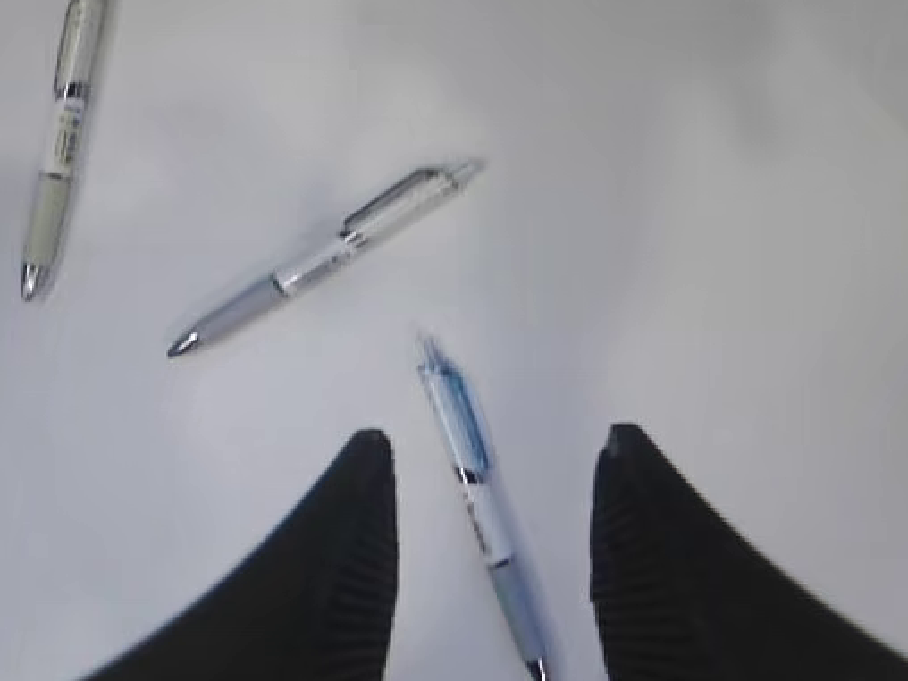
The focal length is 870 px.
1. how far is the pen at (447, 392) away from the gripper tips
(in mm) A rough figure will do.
232 mm
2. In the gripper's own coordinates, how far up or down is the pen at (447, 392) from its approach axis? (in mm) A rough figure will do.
117 mm down
